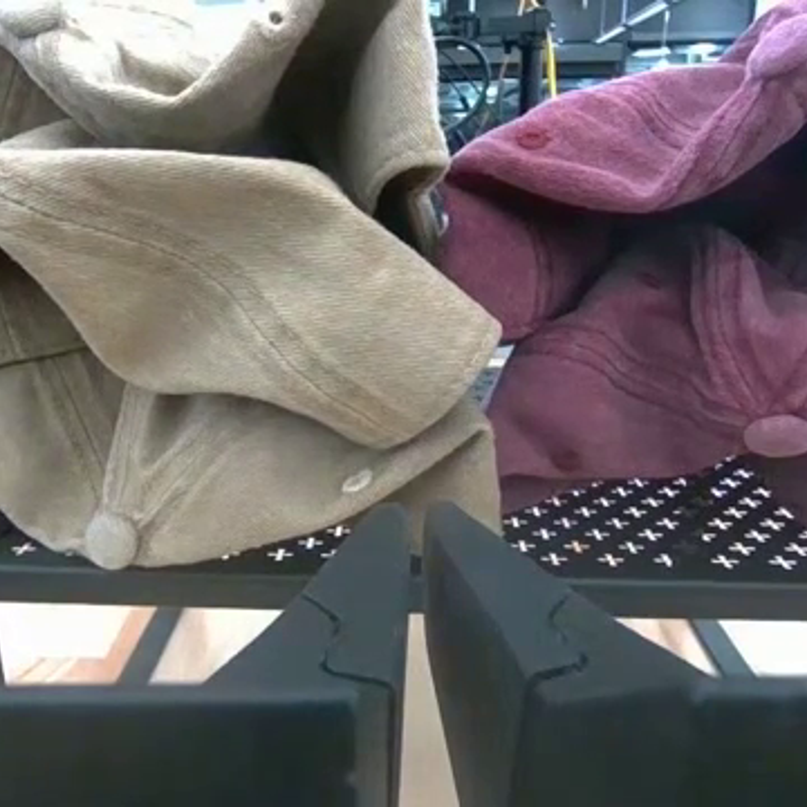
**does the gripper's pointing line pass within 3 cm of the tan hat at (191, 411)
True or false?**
False.

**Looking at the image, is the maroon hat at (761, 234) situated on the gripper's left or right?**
Confirmed: right.

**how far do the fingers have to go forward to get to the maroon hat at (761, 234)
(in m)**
The maroon hat at (761, 234) is 0.175 m ahead.

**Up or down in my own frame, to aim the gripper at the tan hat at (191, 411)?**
Go down.

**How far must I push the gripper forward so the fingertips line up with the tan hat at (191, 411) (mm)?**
About 115 mm, forward only.

